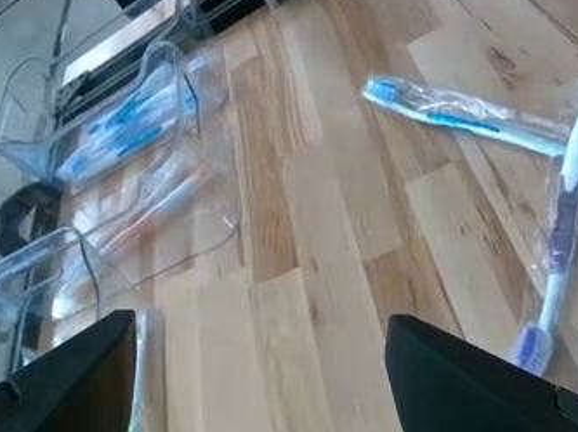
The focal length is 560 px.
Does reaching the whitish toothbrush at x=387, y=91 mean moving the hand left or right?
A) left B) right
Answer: B
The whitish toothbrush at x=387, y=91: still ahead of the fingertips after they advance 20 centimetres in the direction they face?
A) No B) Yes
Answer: B
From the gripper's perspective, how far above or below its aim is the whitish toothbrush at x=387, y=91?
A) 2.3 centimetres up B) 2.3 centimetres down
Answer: A
